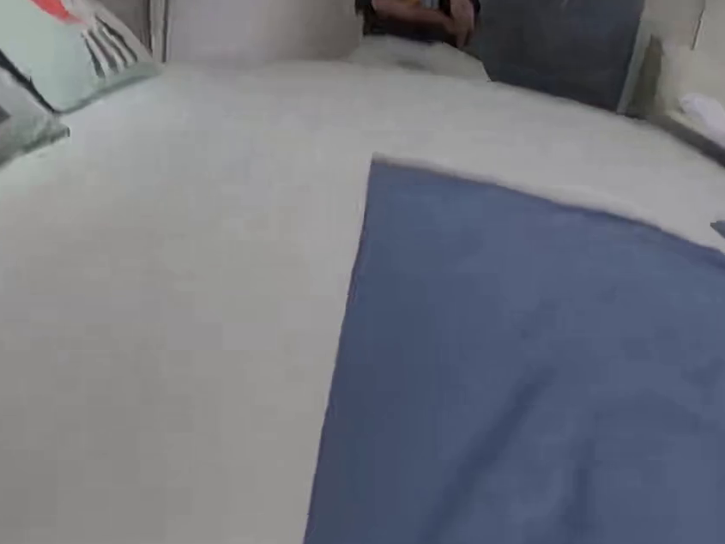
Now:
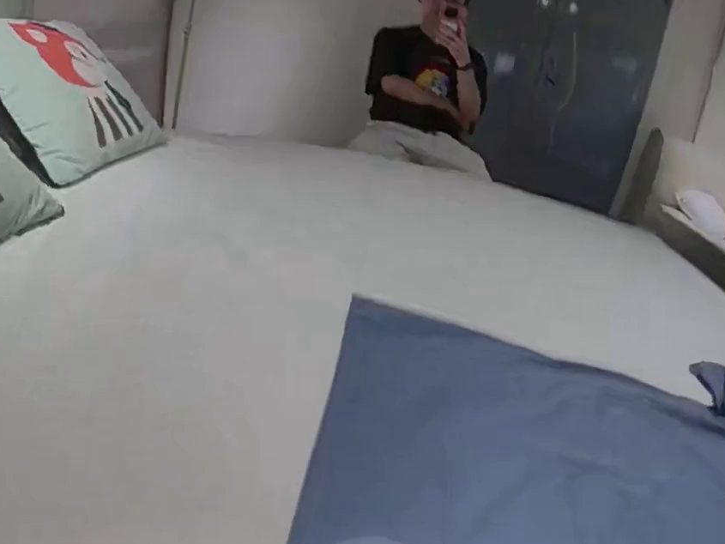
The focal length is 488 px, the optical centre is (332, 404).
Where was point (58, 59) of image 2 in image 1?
[47, 0]
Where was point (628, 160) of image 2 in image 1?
[629, 69]
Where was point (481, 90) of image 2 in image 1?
[474, 3]
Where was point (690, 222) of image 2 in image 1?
[695, 126]
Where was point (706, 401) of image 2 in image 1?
out of view
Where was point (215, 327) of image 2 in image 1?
[238, 191]
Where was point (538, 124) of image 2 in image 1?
[534, 36]
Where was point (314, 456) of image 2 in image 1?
[354, 278]
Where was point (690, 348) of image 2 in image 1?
[710, 212]
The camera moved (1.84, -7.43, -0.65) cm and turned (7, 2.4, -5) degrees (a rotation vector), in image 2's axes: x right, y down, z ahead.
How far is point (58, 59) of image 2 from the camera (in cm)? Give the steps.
Same point in image 1: (47, 0)
Lens distortion: too large to triangulate
Depth ≈ 65.6 cm
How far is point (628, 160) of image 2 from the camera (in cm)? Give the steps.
Same point in image 1: (629, 69)
Lens distortion: too large to triangulate
Depth ≈ 248.0 cm
